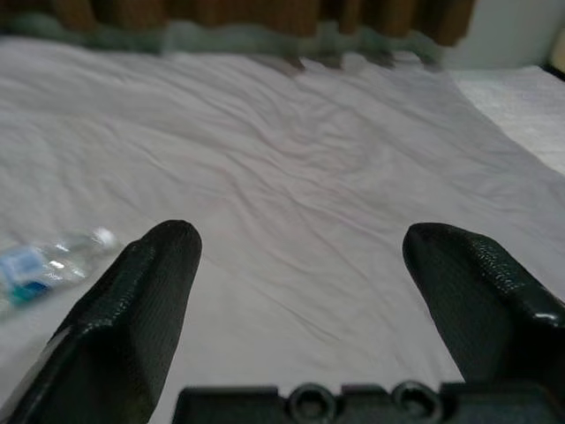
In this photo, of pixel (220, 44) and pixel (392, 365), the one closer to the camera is pixel (392, 365).
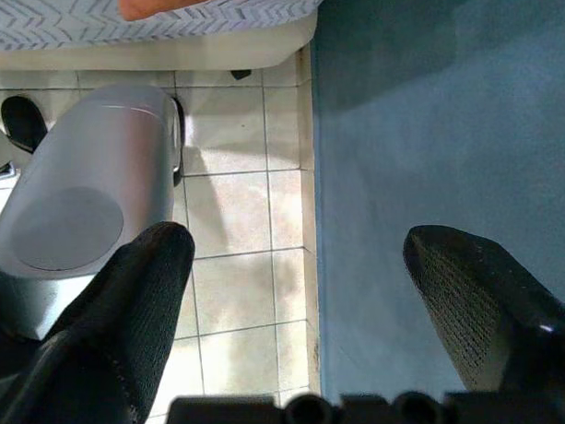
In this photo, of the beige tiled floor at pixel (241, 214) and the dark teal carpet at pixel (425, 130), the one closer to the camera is the dark teal carpet.
